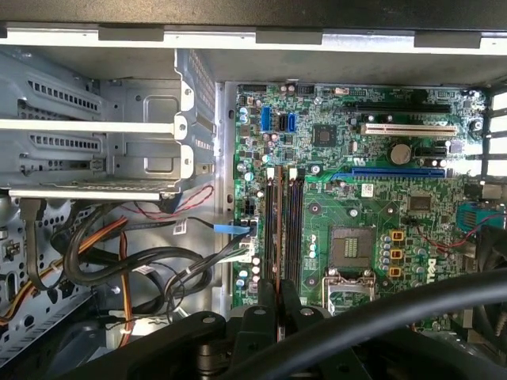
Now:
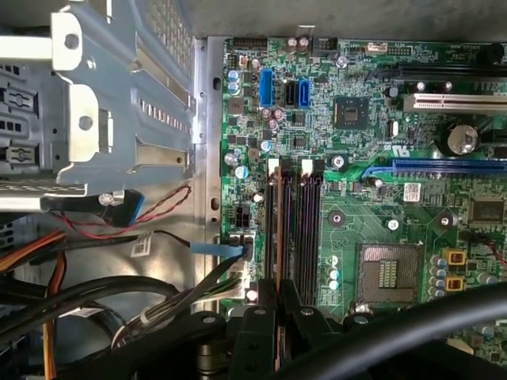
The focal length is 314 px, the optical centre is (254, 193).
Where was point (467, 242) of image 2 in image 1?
[406, 225]
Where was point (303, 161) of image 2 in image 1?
[290, 169]
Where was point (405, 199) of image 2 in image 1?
[362, 195]
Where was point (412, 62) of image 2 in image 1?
[366, 100]
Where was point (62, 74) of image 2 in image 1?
[178, 140]
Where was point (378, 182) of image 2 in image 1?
[342, 183]
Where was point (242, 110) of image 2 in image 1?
[249, 133]
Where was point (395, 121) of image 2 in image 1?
[355, 141]
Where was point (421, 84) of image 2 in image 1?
[371, 117]
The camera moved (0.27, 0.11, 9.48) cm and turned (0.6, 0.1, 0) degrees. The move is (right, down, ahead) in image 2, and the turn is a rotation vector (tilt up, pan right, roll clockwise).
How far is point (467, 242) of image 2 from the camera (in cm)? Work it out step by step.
In image 1: (406, 225)
Lens distortion: small
Without the rotation = (406, 225) rotated by (-0.6, -0.1, 0) degrees = (405, 228)
Shift in x = 405 - 467 = -62 px
Pixels from centre = 405 - 254 = 151 px
Depth = (focal length · move right - pixels from centre · move ahead) / shift = (314 · 0.27 - 151 · 9.48) / (-62) = (84.78 - 1431.48) / (-62) = -1346.7 / (-62) = 21.7 cm
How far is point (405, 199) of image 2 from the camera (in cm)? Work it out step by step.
In image 1: (362, 195)
Lens distortion: small
Without the rotation = (362, 195) rotated by (-0.6, -0.1, 0) degrees = (361, 198)
Shift in x = 361 - 405 = -44 px
Pixels from centre = 361 - 254 = 107 px
Depth = (focal length · move right - pixels from centre · move ahead) / shift = (314 · 0.27 - 107 · 9.48) / (-44) = (84.78 - 1014.36) / (-44) = -929.58 / (-44) = 21.1 cm
